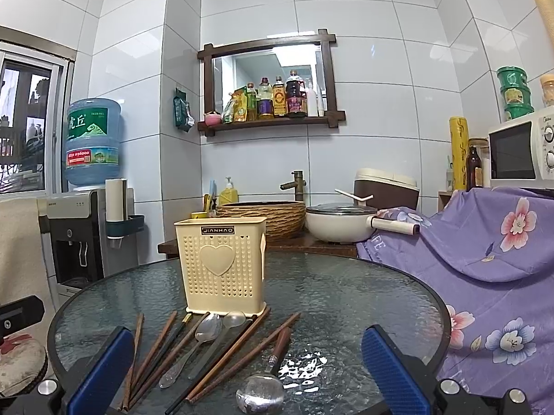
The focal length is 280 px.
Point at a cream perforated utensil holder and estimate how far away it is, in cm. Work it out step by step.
Position in the image: (222, 252)
Edges: (182, 268), (263, 266)
Apparent size = √((263 - 182)² + (268 - 266)²) = 81 px
True size ≈ 13.5 cm
Distance = focal length · true size / apparent size = 280 · 13.5 / 81 = 46.7 cm
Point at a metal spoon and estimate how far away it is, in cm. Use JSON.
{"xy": [209, 326], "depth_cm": 39.0}
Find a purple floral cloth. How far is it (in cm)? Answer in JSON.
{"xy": [484, 258], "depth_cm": 61.6}
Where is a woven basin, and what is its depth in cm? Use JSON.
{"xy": [286, 217], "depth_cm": 107.8}
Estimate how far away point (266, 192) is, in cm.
146.5
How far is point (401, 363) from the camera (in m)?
0.079
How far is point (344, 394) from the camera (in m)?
0.251
